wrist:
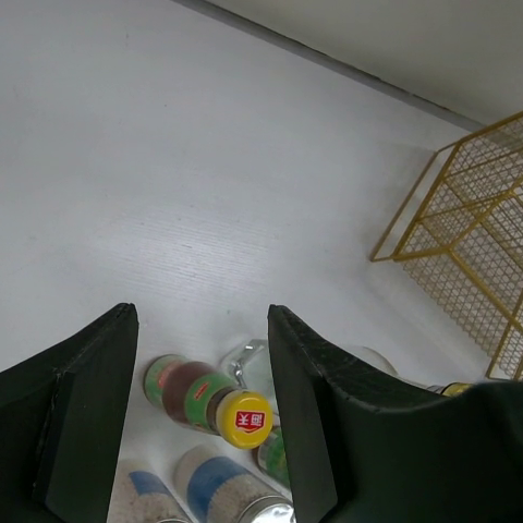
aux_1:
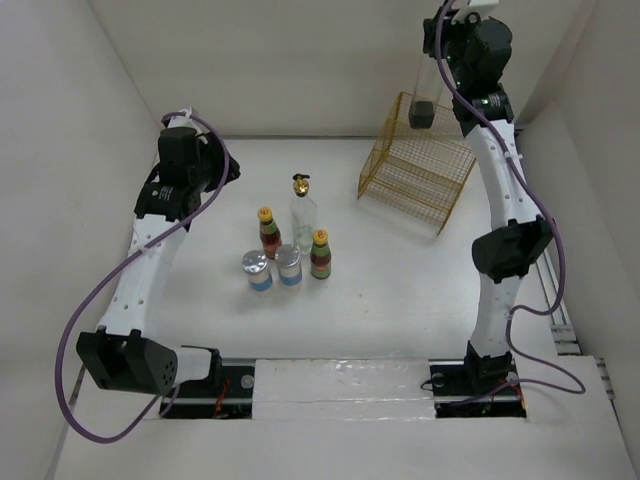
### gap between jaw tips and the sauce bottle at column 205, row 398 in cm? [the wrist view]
Around 14.4cm.

